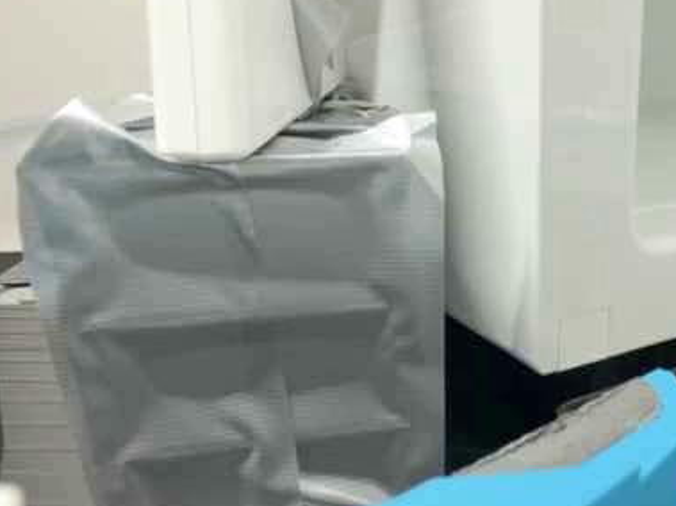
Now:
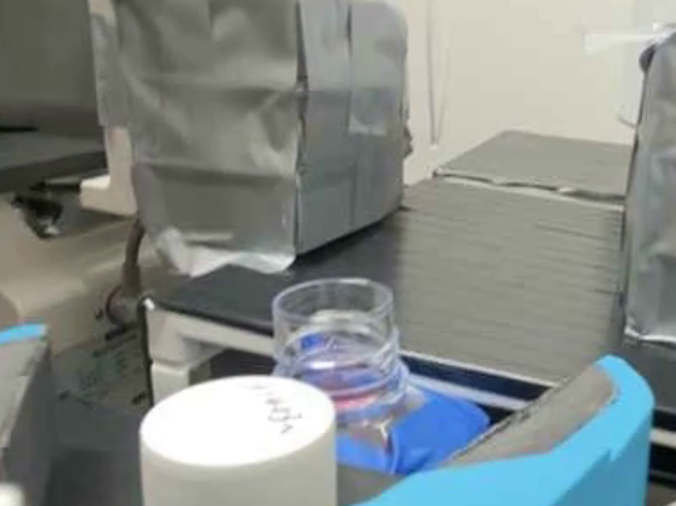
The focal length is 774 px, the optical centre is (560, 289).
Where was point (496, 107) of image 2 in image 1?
hidden
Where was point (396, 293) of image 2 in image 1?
out of view
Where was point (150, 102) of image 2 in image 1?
out of view
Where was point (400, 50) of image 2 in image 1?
out of view
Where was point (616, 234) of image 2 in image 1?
hidden
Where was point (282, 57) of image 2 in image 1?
out of view
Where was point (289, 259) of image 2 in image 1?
out of view
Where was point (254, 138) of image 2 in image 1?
out of view
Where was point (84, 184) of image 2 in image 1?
out of view
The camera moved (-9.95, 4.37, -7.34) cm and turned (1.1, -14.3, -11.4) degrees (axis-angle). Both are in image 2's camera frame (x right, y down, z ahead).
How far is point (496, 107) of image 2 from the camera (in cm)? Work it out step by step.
In image 1: hidden, so can't triangulate
Depth by eye ≈ 117.9 cm
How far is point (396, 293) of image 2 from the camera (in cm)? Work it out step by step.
In image 1: out of view, so can't triangulate
Depth by eye ≈ 32.5 cm
